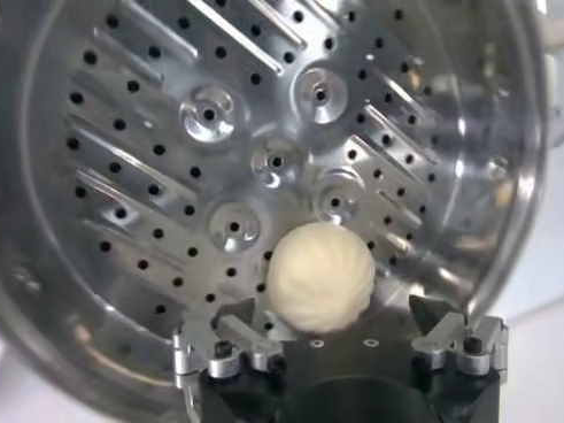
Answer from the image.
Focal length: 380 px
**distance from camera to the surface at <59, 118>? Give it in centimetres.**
The camera is 21.8 centimetres from the surface at <59, 118>.

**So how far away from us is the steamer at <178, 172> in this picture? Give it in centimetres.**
Depth: 24.0 centimetres.

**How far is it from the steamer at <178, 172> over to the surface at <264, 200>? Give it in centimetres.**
Approximately 5.7 centimetres.

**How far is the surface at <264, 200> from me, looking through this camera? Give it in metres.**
About 0.256 metres from the camera.

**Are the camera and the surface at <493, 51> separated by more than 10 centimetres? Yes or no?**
Yes.

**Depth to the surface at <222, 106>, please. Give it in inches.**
Approximately 9.2 inches.

